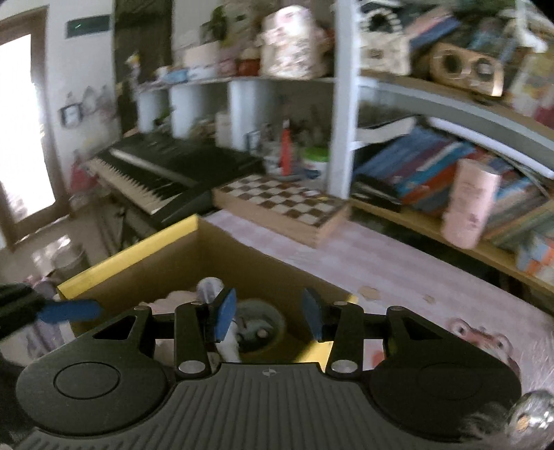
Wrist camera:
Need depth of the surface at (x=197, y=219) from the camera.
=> Close to 34.1 centimeters.
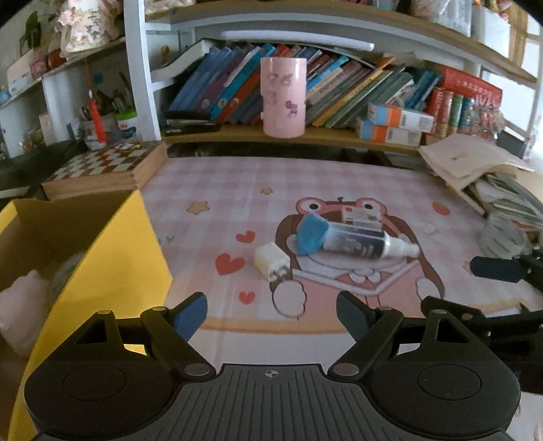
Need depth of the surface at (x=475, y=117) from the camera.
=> Close to 39.2 centimeters.
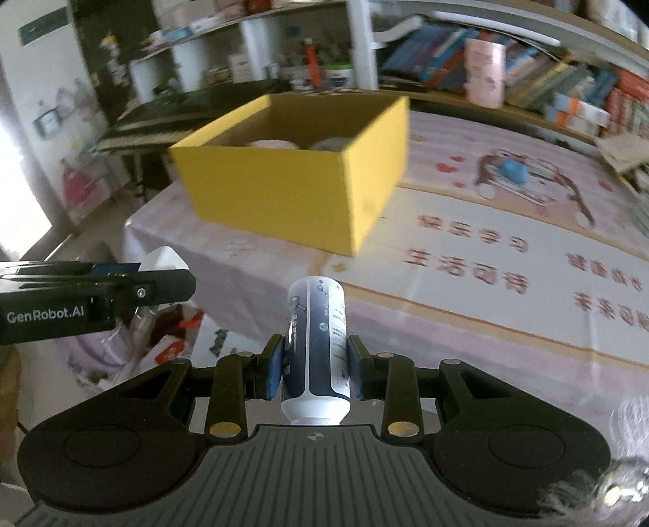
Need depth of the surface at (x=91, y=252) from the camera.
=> Close to 119.7 centimeters.
